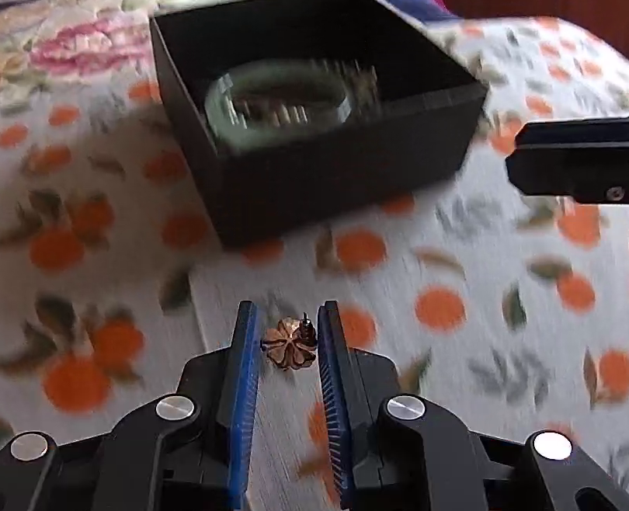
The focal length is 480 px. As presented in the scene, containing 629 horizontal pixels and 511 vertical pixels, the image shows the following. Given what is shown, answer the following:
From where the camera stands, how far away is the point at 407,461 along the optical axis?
0.077 meters

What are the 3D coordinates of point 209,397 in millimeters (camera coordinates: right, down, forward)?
(-20, 28, 90)

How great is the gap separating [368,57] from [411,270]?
13.9 centimetres

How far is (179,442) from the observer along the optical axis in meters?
0.076

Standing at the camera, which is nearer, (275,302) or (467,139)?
(275,302)

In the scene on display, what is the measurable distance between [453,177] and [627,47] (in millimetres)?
1274

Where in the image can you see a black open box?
[345,167]

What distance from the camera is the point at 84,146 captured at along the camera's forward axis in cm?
23.5

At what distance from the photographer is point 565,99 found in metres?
0.300

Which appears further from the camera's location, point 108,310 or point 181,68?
point 181,68

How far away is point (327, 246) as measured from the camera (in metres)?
0.207

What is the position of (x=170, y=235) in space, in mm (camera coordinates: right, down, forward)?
(-63, -8, 204)

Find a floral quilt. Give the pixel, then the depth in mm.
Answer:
(136, 4), 986 mm

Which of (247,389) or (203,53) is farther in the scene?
(203,53)

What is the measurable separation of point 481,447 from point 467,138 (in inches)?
6.67

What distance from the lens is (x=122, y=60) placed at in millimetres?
812

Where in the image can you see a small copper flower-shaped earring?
[289, 347]

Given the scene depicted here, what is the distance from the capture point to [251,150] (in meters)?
0.159

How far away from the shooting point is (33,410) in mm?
149

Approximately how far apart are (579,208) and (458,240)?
8.3cm

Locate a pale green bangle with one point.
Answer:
(283, 109)
